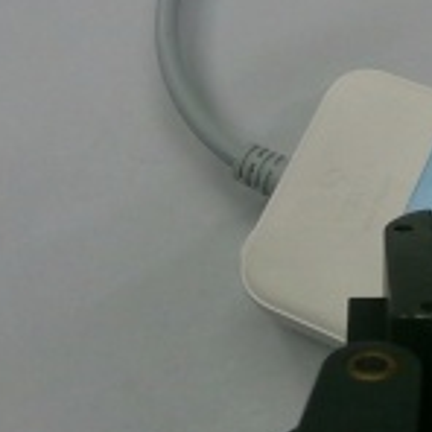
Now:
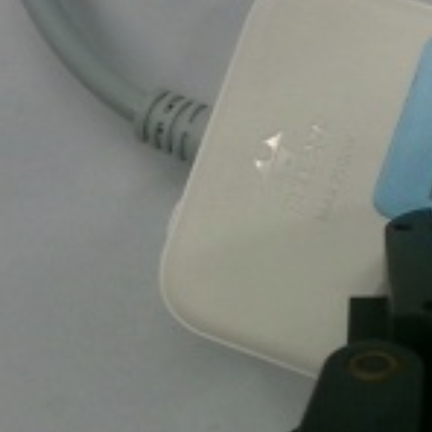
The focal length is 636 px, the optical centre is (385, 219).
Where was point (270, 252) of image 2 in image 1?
[324, 250]
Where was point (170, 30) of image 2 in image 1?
[261, 114]
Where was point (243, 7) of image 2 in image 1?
[316, 102]
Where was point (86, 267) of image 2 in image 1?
[173, 277]
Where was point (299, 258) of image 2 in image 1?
[345, 256]
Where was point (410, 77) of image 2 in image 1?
out of view
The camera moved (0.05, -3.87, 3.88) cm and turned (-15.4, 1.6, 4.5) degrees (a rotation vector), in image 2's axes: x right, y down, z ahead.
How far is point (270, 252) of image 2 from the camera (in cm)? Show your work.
In image 1: (324, 250)
Lens distortion: small
Corrected for the turn = (324, 250) rotated by (15.4, -1.6, -4.5) degrees = (300, 82)
Disparity in y = 82 − 252 = -170 px
Pixels from centre = 82 − 219 = -137 px
Depth = (focal length × move down − pixels from centre × move ahead) ÷ disparity = (636 × (-3.87) − (-137) × 3.88) ÷ (-170) = (-2461.32 − (-531.56)) ÷ (-170) = -1929.76 ÷ (-170) = 11.4 cm
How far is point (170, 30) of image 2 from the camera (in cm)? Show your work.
In image 1: (261, 114)
Lens distortion: small
Corrected for the turn = (261, 114) rotated by (15.4, -1.6, -4.5) degrees = (215, -63)
Disparity in y = -63 − 30 = -93 px
Pixels from centre = -63 − 219 = -282 px
Depth = (focal length × move down − pixels from centre × move ahead) ÷ disparity = (636 × (-3.87) − (-282) × 3.88) ÷ (-93) = (-2461.32 − (-1094.16)) ÷ (-93) = -1367.16 ÷ (-93) = 14.7 cm
